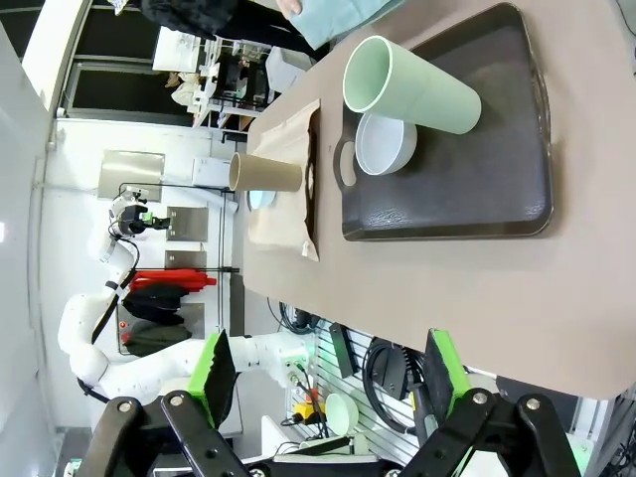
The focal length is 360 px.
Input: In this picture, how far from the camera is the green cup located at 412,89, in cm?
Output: about 33.1 centimetres
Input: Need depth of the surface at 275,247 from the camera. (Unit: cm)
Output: about 97.4 centimetres
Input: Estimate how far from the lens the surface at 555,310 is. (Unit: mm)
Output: about 321 millimetres
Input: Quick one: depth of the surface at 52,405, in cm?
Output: about 331.1 centimetres
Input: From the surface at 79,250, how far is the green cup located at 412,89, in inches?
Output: about 170.6 inches
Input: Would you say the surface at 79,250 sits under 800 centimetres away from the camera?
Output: yep
